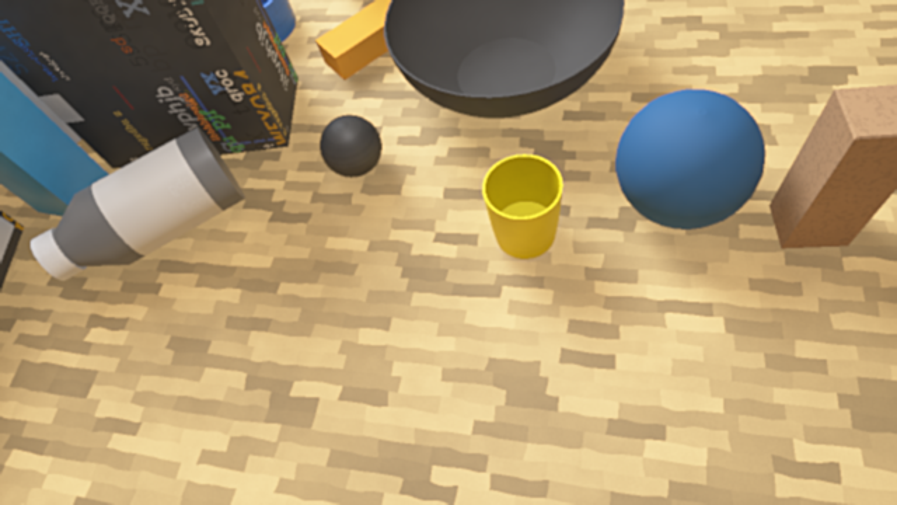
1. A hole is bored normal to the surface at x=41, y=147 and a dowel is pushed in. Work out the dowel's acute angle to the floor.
0 deg
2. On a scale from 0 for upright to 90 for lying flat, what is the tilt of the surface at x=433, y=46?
50 deg
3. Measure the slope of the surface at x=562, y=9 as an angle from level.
43 deg
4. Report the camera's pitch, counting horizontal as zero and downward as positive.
59 deg
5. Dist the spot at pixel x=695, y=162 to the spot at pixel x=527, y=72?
0.17 m
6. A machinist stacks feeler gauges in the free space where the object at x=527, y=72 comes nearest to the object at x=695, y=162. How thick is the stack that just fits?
0.04 m
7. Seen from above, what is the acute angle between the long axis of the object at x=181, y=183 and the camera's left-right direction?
32 deg
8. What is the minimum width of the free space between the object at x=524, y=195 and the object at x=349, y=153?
0.08 m
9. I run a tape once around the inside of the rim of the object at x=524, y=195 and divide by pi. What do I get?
0.04 m
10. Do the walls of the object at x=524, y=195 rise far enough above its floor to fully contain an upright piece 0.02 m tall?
Yes
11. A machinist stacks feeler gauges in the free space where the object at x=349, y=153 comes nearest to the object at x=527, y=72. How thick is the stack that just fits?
0.03 m
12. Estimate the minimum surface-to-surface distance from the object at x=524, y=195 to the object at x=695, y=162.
0.03 m
